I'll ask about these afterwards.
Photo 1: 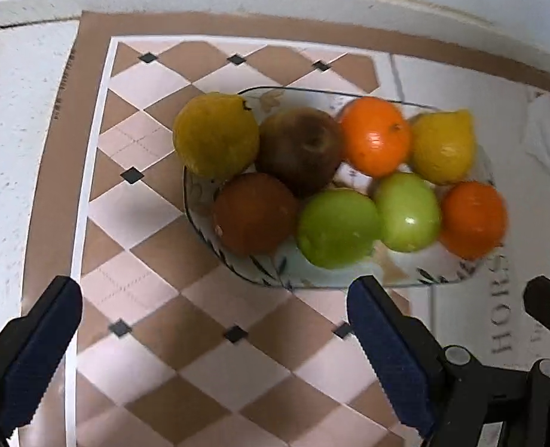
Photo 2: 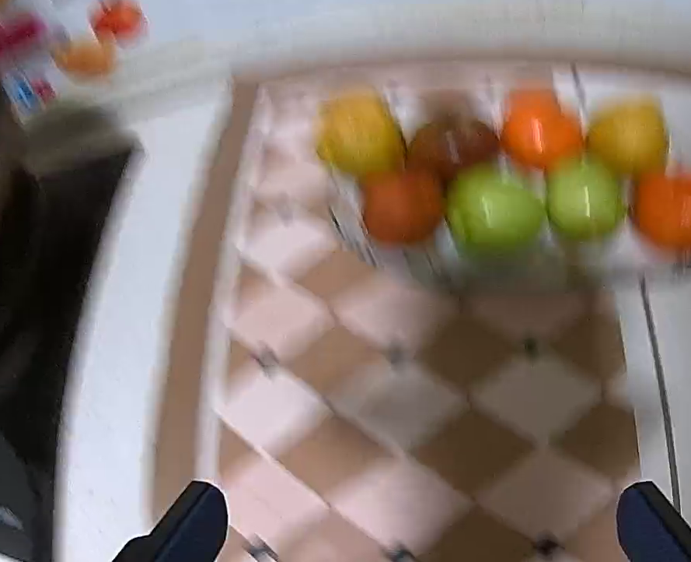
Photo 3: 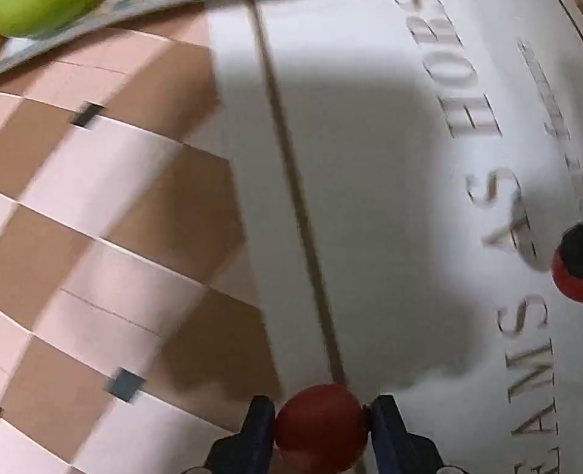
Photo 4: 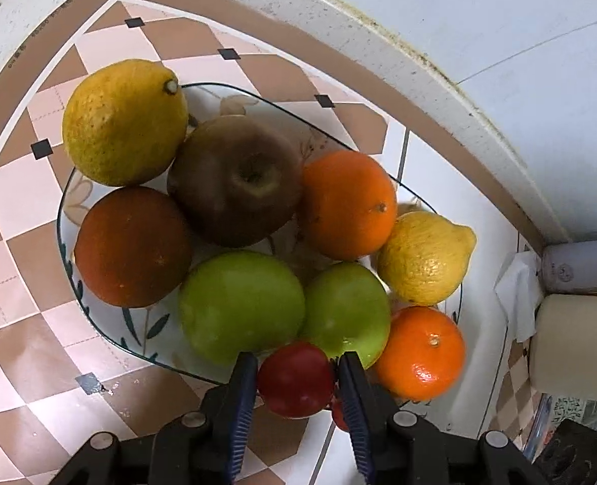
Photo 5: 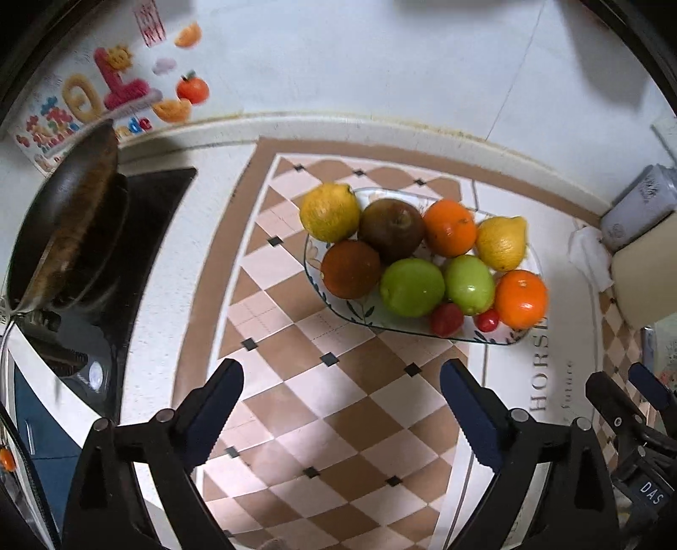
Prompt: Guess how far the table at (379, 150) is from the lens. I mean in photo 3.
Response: Close to 15.5 centimeters.

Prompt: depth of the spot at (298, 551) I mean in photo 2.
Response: Estimated at 24.6 centimeters.

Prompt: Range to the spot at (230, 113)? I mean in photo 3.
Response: 15.5 centimeters, roughly.

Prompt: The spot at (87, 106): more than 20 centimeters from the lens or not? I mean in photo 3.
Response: No.

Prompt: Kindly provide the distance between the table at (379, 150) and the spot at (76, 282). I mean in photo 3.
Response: ~14.0 centimeters

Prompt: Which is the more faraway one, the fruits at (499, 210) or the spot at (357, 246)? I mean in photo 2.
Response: The spot at (357, 246) is further.

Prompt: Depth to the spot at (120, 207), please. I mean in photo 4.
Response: It's about 10.7 centimeters away.

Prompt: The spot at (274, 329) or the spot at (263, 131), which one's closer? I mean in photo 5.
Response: The spot at (274, 329) is closest.

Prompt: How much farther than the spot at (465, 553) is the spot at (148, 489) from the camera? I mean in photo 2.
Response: The spot at (148, 489) is 5.7 centimeters farther back.

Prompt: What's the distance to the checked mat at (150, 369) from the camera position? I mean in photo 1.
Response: 24.1 centimeters or so.

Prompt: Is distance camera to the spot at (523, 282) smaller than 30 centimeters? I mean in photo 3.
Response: Yes.

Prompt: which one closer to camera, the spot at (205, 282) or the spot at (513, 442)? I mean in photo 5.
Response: The spot at (513, 442) is nearer.

